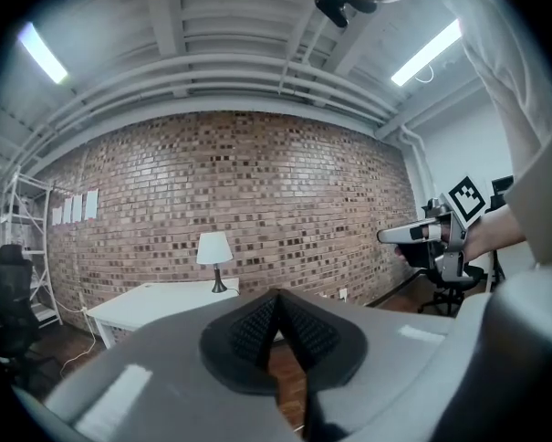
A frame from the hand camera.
what is distance of the spot at pixel column 384, row 302 to the camera
Give it in centimetres. Number only.
140.3
distance from camera to the spot at pixel column 289, row 98? Give it in centimetres. Number only.
144.8
The spot at pixel column 201, row 166 to the spot at pixel column 265, row 265, how far? Give it in centimetres. Number only.
100.6
i need the depth for the spot at pixel column 201, row 166
Give it in centimetres. Number only.
106.1
From the camera, how far is the spot at pixel column 278, row 215? Give it in centimetres. Number only.
118.4
From where this photo was taken, how far away is the spot at pixel column 256, row 241? Give it in centimetres. Number only.
111.0
